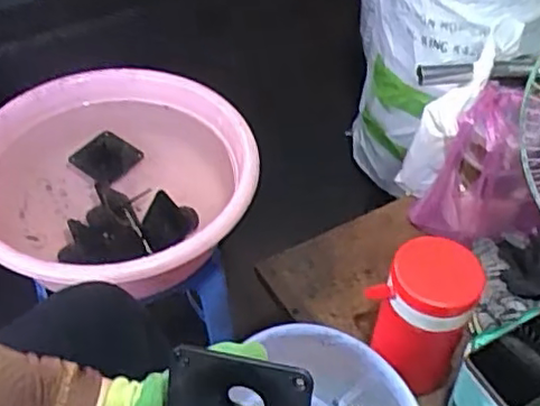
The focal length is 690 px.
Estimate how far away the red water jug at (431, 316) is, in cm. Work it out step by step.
Endpoints: (468, 249), (410, 390)
Physical size ≈ 18.7 cm
Size in the image = √((468 − 410)² + (390 − 249)²) = 152 px
Distance from the camera = focal length × physical size ÷ size in the image = 690 × 18.7 ÷ 152 = 84.9 cm
